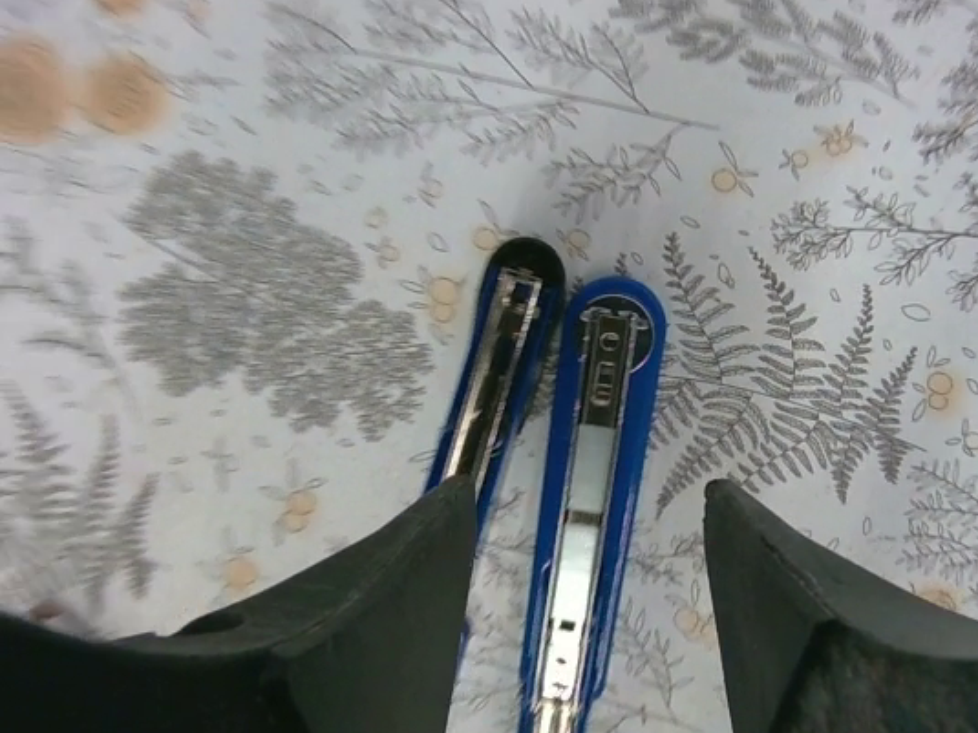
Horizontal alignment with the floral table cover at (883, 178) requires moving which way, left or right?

Hmm, right.

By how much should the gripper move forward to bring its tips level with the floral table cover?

143mm ahead.

